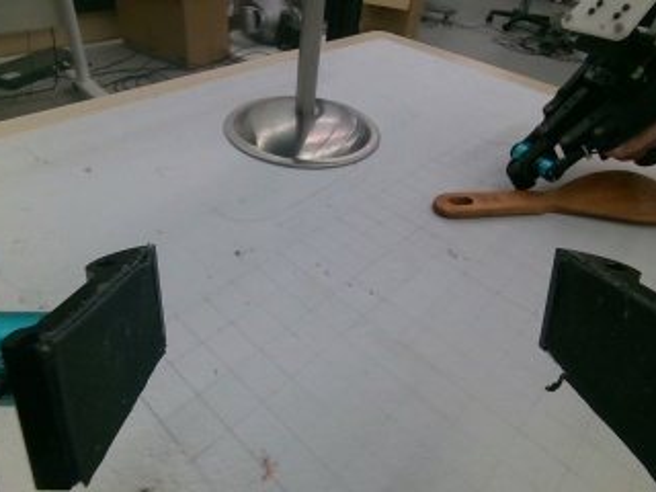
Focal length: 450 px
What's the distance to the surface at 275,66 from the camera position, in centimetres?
56.1
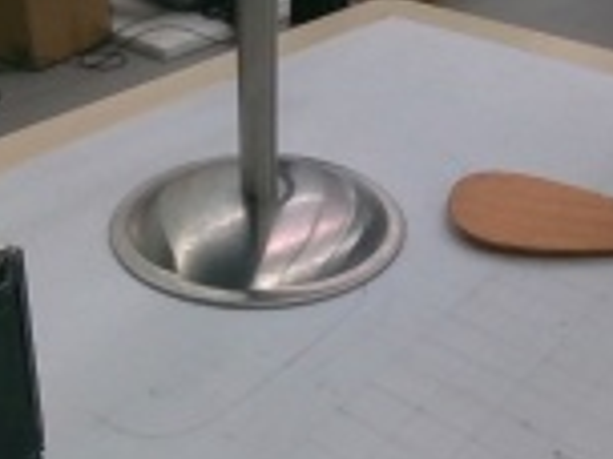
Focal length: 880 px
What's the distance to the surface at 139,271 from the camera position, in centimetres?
40.8
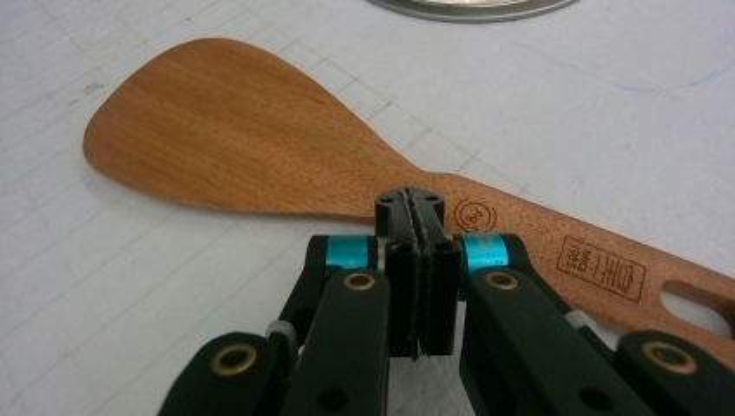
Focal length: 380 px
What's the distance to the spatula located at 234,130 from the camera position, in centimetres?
12.9
